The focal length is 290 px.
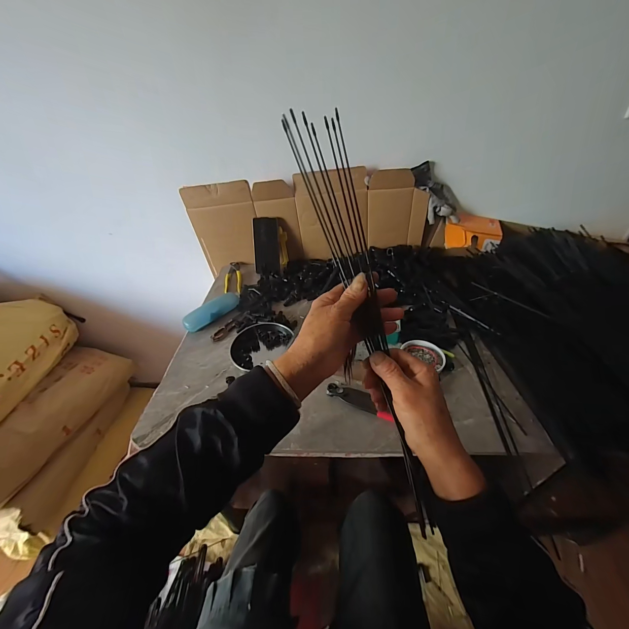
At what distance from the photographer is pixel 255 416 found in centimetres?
26.7

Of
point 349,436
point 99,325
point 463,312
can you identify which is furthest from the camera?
point 99,325

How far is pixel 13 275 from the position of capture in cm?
112.2

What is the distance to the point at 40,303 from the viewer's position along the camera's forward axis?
1091mm

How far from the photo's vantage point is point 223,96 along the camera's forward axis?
3.035 feet

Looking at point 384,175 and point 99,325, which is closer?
point 384,175

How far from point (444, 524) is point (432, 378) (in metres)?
0.148

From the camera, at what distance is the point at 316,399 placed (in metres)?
0.537

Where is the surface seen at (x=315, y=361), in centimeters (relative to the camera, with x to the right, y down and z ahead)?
(0.1, 4.9, 29.3)

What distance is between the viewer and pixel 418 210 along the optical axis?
0.813 m

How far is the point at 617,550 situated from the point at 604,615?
203mm

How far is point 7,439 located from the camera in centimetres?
82.9

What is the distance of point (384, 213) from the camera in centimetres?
83.6

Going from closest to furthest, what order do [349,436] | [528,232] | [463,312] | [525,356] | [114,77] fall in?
[349,436] → [525,356] → [463,312] → [528,232] → [114,77]

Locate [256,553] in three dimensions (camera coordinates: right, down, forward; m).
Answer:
(-0.109, 0.448, 0.535)

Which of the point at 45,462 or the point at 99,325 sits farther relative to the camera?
the point at 99,325

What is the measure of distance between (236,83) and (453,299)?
37.54 inches

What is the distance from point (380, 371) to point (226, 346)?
449mm

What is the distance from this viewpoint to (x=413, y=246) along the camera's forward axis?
89.5cm

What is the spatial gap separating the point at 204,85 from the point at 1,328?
3.294 feet

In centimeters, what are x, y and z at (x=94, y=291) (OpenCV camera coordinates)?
(-92.1, -9.7, 119.4)

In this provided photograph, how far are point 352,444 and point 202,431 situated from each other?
11.49 inches

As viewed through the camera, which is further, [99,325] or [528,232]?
[99,325]
